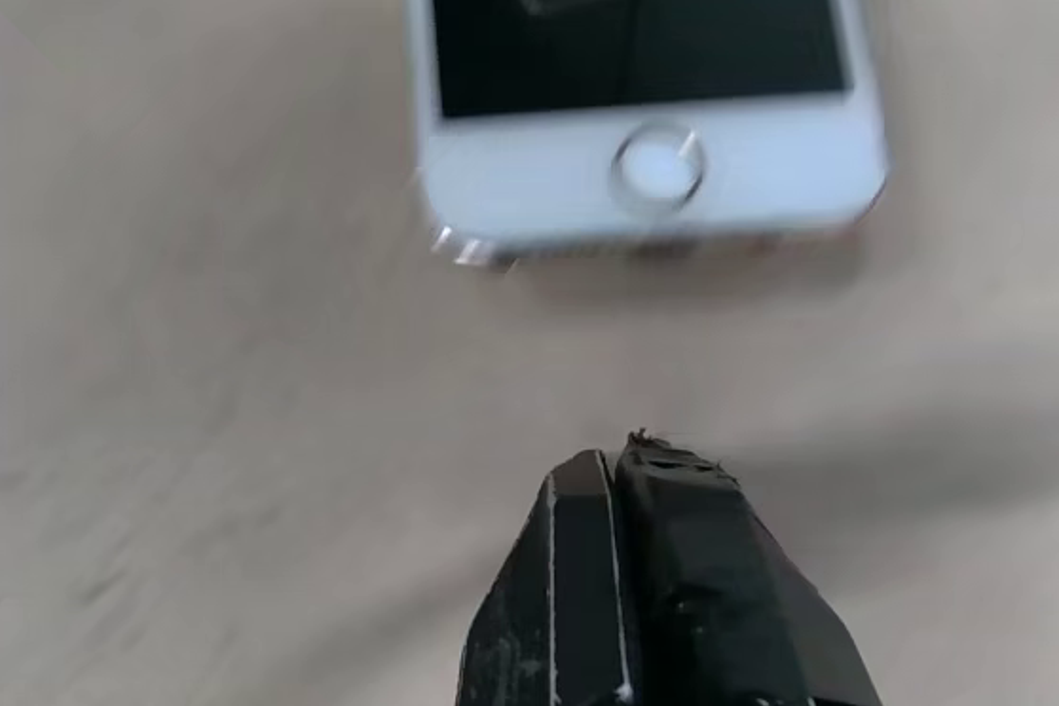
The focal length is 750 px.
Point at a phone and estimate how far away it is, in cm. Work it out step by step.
Pixel: (716, 126)
Edges: (416, 100), (877, 100)
Size in pixels = 877 − 416 = 461 px
Actual size ≈ 6.2 cm
Distance = focal length × actual size / size in pixels = 750 × 6.2 / 461 = 10.1 cm
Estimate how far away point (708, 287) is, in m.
0.104
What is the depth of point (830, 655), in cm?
6.1
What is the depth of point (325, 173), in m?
0.104
